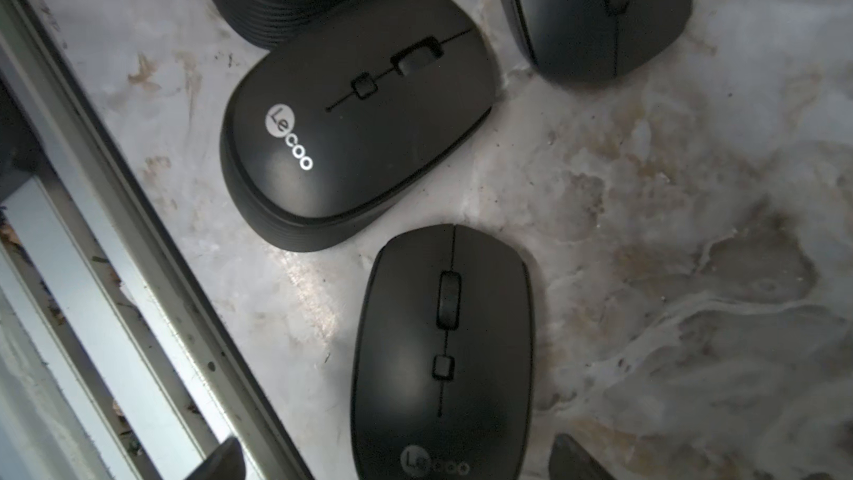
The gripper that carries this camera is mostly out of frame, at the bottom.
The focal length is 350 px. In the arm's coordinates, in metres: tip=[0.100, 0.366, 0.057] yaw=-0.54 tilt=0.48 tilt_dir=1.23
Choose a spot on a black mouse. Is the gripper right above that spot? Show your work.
Black mouse: pixel (439, 373)
Spot straight below the gripper: (405, 434)
Gap right in the picture ≈ 0.010 m
Gap up in the picture ≈ 0.016 m
Picture right, in the arm's axes = (cos(yaw), sin(yaw)) = (cos(-0.54), sin(-0.54)) = (0.858, -0.514)
Picture up, in the arm's axes = (-sin(yaw), cos(yaw)) = (0.514, 0.858)
Move = gap right · picture right + gap up · picture up = 0.010 · (0.858, -0.514) + 0.016 · (0.514, 0.858) = (0.017, 0.009) m
New position = tip + move = (0.100, 0.366) + (0.017, 0.009) = (0.117, 0.375) m
Length of the move = √(0.017² + 0.009²) = 0.019 m
Lined up (within 0.02 m)? 0.019 < 0.02, so yes
